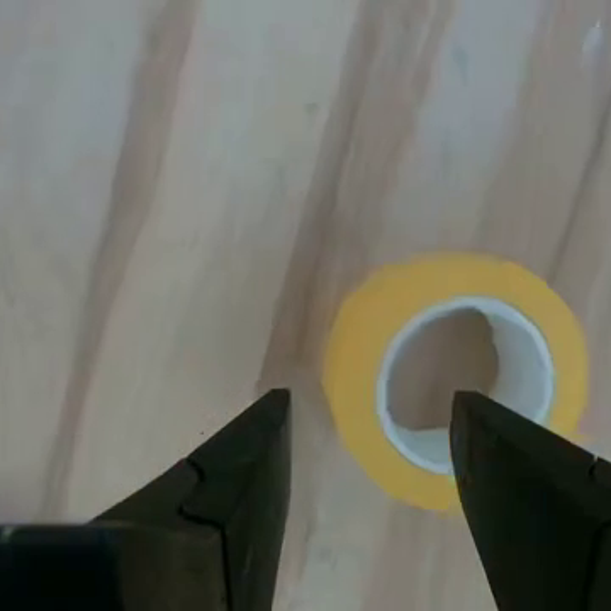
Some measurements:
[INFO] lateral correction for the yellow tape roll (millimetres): right by 15
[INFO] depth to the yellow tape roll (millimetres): 122
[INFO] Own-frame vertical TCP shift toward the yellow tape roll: up
